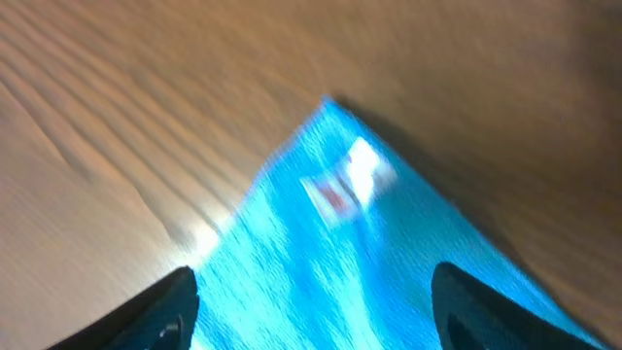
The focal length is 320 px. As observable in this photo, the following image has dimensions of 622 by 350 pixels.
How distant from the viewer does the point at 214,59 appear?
0.173 m

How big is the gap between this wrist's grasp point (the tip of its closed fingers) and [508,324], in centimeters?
5.3

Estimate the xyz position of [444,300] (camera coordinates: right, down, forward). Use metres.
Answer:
(0.038, 0.035, 0.086)

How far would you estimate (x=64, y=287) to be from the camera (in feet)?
0.639

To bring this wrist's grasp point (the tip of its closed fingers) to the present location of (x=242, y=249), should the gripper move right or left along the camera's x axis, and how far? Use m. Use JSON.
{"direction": "left", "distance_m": 0.034}

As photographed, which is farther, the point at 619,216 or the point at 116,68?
the point at 116,68

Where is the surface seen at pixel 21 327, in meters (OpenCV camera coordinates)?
(-0.185, 0.099, 0.202)

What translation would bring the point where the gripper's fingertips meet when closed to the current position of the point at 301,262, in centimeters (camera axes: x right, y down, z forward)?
(-0.3, 0.9, 6.3)

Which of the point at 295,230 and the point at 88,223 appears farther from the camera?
the point at 88,223

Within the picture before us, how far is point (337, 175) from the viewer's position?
152 millimetres

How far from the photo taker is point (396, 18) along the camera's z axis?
5.97 inches

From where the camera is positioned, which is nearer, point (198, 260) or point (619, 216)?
point (619, 216)

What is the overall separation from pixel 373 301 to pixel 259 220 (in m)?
0.069

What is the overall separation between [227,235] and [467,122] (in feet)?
0.433

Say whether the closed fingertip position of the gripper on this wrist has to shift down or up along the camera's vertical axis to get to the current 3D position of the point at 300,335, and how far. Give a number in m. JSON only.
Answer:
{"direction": "down", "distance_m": 0.047}

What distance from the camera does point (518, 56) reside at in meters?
0.140

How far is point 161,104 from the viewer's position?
0.590 ft

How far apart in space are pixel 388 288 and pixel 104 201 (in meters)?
0.169

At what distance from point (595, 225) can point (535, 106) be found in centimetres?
5.6

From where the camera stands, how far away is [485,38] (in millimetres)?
143

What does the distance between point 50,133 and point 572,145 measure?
286mm

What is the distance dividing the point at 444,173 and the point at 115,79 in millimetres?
192

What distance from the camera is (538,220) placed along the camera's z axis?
0.450 feet

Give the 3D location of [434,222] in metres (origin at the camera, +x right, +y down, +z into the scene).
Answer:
(0.058, 0.022, 0.145)

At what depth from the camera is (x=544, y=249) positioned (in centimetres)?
13.6
